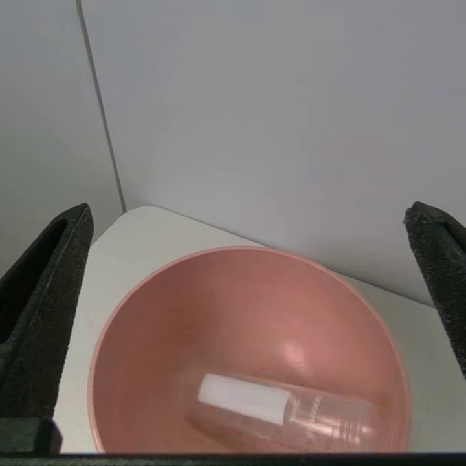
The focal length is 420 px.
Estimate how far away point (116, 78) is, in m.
0.304
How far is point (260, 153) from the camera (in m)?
0.293
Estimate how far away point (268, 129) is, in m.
0.276
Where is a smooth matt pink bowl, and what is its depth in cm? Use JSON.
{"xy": [244, 311], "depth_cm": 27.1}
